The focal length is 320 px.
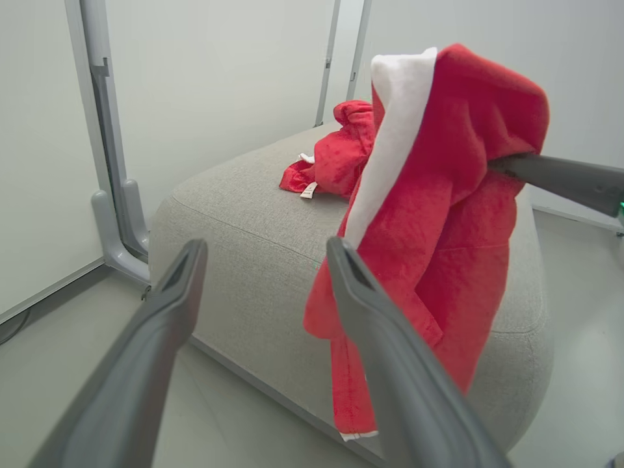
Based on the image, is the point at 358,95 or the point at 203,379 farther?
the point at 358,95

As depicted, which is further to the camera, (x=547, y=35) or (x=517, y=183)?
(x=547, y=35)

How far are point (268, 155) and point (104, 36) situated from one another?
38.9cm

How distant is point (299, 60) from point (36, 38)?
3.051 feet

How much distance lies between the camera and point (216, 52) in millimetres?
811

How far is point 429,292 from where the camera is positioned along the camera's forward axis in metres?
0.245

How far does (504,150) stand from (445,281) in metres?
0.094

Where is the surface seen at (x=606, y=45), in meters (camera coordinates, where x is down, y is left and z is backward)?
(-0.596, -0.933, -1.030)

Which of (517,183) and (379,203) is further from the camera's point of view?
(517,183)

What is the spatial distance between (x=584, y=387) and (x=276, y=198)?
769 mm

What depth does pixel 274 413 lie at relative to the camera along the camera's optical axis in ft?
1.832

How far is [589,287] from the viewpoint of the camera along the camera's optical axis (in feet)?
3.397

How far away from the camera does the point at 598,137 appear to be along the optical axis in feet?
3.737

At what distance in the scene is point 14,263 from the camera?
1.713 ft

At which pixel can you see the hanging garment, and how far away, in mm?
(444,214), 210 mm

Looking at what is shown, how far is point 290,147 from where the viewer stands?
2.190 feet

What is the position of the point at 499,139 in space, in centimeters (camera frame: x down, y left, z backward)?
(-5.5, -10.9, -19.3)

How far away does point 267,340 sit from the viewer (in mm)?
425
